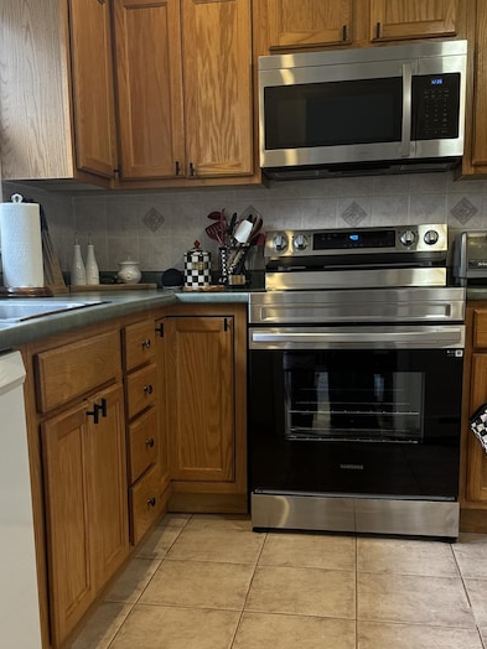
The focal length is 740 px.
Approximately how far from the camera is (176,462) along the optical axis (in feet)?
9.82

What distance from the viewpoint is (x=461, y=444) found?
2.79m

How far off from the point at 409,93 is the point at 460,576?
182cm

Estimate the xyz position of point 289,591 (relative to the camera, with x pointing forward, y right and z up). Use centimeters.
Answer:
(232, 15, -85)

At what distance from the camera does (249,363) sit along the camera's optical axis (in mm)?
2852

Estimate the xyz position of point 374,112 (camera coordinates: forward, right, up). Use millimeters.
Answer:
(3044, 514, 828)

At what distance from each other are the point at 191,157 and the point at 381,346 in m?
1.18

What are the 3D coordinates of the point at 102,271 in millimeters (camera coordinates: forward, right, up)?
(3602, -682, 250)

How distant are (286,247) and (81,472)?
1522 millimetres

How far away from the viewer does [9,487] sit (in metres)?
1.43

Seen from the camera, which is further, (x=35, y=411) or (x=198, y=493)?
(x=198, y=493)

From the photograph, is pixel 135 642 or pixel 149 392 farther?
pixel 149 392

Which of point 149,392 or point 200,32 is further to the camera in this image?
point 200,32

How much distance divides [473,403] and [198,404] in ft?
3.44

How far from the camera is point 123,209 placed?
3.60m

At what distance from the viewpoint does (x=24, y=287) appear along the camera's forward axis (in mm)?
2708

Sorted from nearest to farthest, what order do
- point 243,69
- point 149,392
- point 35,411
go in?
point 35,411, point 149,392, point 243,69

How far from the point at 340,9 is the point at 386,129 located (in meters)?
0.52

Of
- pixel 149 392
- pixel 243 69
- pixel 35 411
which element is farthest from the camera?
pixel 243 69

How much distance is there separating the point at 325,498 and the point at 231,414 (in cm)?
50

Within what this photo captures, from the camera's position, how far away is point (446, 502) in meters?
2.75

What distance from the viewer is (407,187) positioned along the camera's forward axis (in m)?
3.39

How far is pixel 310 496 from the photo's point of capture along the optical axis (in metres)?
2.84
